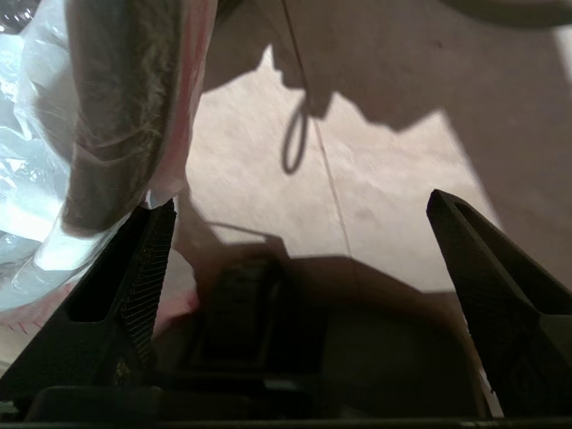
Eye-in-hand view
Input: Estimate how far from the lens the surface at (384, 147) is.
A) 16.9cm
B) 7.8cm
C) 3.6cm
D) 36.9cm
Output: D
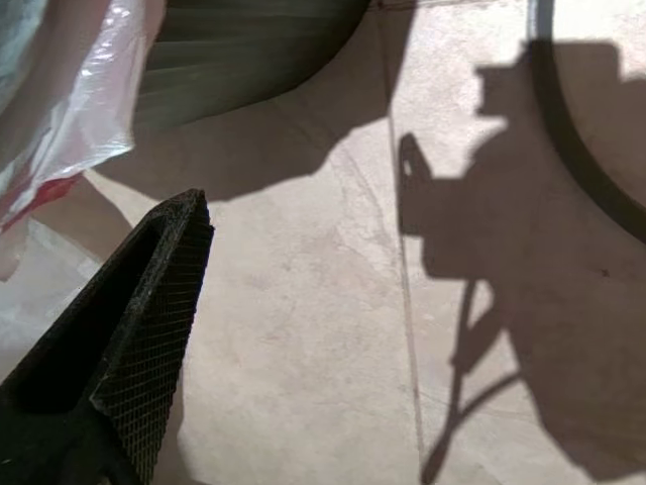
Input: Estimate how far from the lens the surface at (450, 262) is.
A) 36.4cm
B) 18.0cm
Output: A
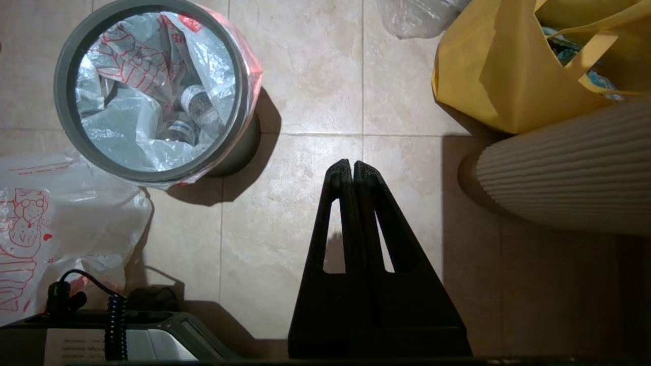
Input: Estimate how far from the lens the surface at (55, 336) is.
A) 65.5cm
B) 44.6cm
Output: B
